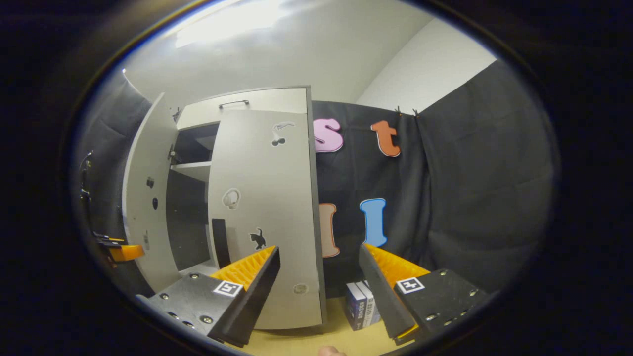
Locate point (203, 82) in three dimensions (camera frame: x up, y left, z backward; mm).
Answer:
(1486, 1502, -1299)

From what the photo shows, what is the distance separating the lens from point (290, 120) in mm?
462

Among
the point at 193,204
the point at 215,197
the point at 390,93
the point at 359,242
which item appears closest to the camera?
the point at 215,197

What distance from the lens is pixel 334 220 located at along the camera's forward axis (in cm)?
81.1

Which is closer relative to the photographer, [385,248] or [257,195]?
[257,195]

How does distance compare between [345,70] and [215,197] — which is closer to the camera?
[215,197]

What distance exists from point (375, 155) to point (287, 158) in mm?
686

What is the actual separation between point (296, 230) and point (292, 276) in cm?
15.0

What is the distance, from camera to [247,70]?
4.504 ft

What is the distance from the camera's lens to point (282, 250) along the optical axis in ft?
1.198

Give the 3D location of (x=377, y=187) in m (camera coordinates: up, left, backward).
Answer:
(-0.040, -0.356, -0.892)

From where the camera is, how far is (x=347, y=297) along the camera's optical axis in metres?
0.497

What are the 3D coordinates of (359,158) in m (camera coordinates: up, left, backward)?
(0.157, -0.252, -0.913)

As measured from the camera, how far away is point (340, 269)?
2.480ft

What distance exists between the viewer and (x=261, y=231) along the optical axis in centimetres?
36.8

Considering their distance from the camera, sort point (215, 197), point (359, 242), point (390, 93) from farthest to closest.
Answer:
point (390, 93), point (359, 242), point (215, 197)

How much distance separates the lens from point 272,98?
0.492m

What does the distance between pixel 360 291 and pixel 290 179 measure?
53.0 cm

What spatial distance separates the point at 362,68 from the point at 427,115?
4.268 feet

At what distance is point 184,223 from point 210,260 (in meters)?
0.268

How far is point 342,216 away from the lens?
823mm

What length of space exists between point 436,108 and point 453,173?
57.6cm

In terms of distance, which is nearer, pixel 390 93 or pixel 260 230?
pixel 260 230
